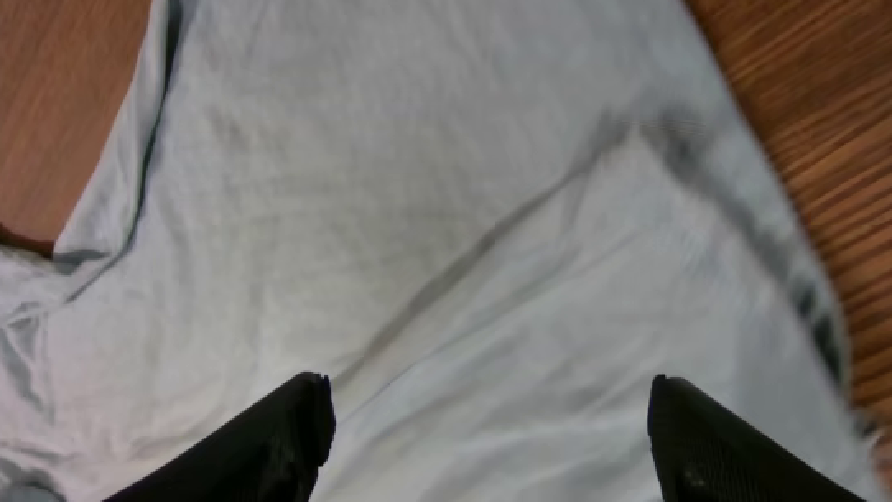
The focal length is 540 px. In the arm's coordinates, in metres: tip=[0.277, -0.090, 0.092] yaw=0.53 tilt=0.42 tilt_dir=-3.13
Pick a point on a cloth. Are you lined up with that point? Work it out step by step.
Cloth: at (435, 186)
Where the gripper would land: (597, 242)
Offset right in the image: about -0.064 m
Offset up in the image: about 0.015 m
Image right, in the arm's axes = (cos(yaw), sin(yaw)) = (cos(0.53), sin(0.53)) = (0.863, 0.506)
Image up, in the arm's axes = (-sin(yaw), cos(yaw)) = (-0.506, 0.863)
Move = offset right * image right + offset up * image up = -0.064 * (0.863, 0.506) + 0.015 * (-0.506, 0.863) = (-0.063, -0.019) m
Goal = tip + move = (0.277, -0.090) + (-0.063, -0.019) = (0.214, -0.109) m
Distance to move = sqrt((-0.063)^2 + (-0.019)^2) = 0.066 m
Lined up (within 0.02 m)? 0.066 >= 0.02, so no
